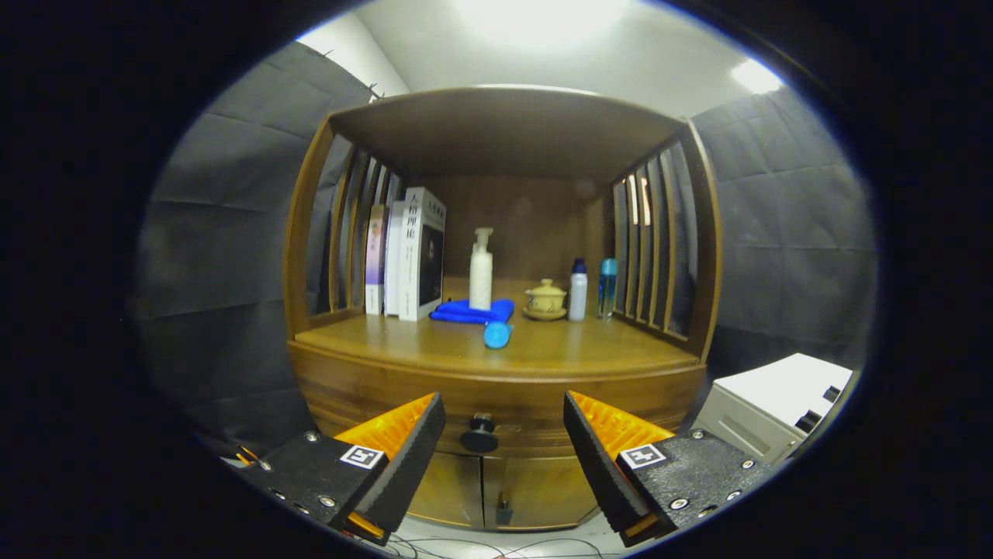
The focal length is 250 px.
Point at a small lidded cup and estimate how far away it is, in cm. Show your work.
Position in the image: (546, 298)
Edge pixels: (527, 300), (565, 300)
Span in the image = 565 - 527 = 38 px
Real span ≈ 7.4 cm
Depth = focal length × real span / span in the image = 250 × 7.4 / 38 = 48.7 cm
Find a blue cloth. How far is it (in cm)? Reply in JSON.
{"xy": [466, 311], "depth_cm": 45.0}
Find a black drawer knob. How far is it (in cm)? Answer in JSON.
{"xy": [479, 435], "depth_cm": 19.2}
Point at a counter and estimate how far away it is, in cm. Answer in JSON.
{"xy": [543, 353], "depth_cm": 29.2}
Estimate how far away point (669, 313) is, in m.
0.333
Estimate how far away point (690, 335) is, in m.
0.266
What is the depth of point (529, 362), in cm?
26.3
